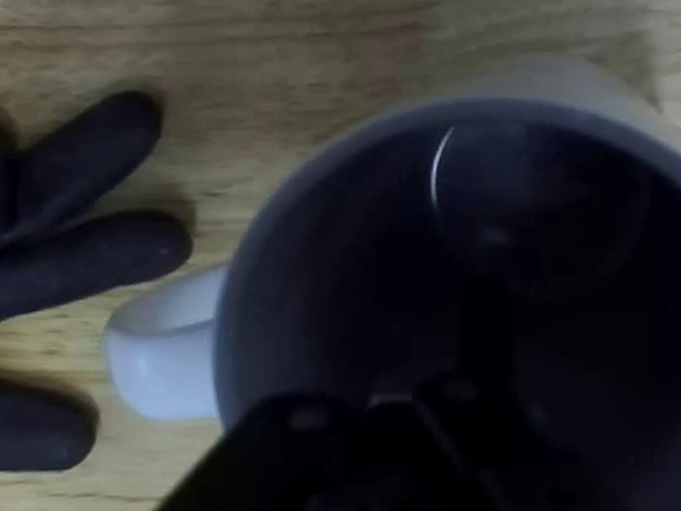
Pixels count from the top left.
Find the distance between point [438, 14] and the camera.
a. 5 inches b. 10 inches

b.

How far is point [23, 113] to point [438, 14] in inches? Round it.

5 inches.

How far from point [34, 463] is point [54, 7]?
a. 5 inches b. 7 inches c. 4 inches

a.

Taking depth into account, what's the distance between point [100, 201] and point [302, 8] in inches? Round it.

3 inches.

